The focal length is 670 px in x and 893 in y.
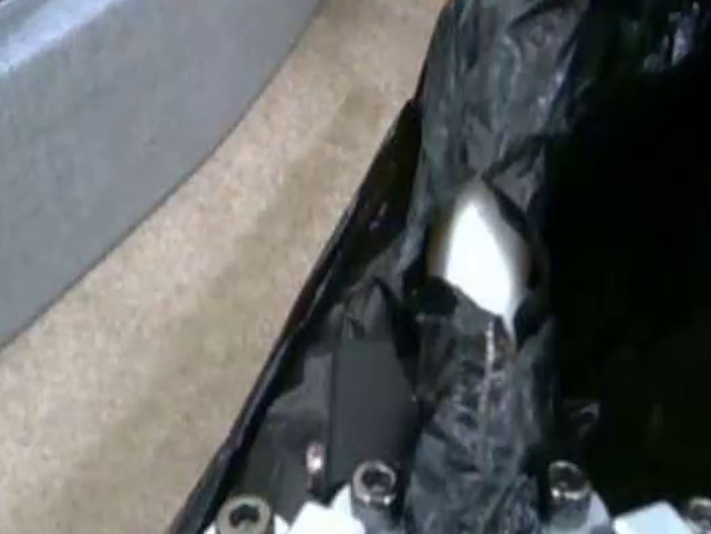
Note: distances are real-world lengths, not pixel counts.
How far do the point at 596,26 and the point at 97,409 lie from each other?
1.555ft

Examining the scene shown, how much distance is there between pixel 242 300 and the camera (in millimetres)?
595

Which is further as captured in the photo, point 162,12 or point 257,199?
point 257,199

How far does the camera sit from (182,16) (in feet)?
1.897

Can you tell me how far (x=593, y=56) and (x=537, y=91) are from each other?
18mm

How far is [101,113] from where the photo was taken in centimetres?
53.9

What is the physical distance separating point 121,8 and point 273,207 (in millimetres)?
199

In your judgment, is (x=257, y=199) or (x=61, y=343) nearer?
(x=61, y=343)

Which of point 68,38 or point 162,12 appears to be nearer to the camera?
point 68,38

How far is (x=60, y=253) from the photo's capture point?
55.6cm

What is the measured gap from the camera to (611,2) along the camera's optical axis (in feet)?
0.471

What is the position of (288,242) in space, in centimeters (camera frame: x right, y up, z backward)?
(-6.2, 1.6, -63.7)

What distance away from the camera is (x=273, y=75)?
759 mm

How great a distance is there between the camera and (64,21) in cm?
49.0

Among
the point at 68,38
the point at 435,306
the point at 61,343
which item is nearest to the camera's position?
the point at 435,306

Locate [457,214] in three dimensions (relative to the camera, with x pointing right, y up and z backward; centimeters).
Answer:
(1.9, 0.7, -12.2)

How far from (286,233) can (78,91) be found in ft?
0.680

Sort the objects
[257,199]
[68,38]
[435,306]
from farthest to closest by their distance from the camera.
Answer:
[257,199]
[68,38]
[435,306]

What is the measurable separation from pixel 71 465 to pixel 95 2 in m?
0.259

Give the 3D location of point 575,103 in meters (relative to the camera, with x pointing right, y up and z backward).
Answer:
(0.045, 0.025, -0.137)

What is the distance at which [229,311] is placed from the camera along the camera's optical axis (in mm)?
587

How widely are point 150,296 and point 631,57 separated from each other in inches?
19.73

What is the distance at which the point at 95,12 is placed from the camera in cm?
50.4
